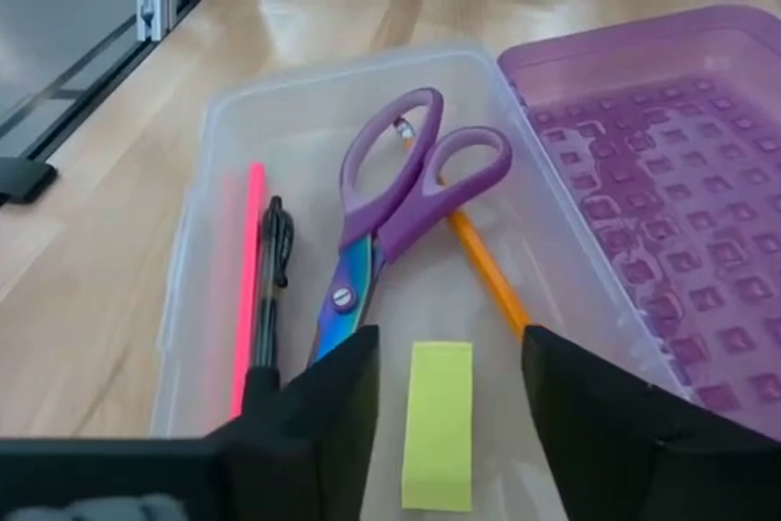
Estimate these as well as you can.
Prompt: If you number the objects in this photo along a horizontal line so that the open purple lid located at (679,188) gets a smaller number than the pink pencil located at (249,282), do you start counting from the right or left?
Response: right

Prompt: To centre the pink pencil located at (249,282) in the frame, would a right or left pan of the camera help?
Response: left

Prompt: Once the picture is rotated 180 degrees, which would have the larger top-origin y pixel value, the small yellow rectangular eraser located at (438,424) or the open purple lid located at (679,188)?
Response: the open purple lid

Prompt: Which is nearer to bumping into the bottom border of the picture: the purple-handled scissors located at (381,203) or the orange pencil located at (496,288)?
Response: the orange pencil

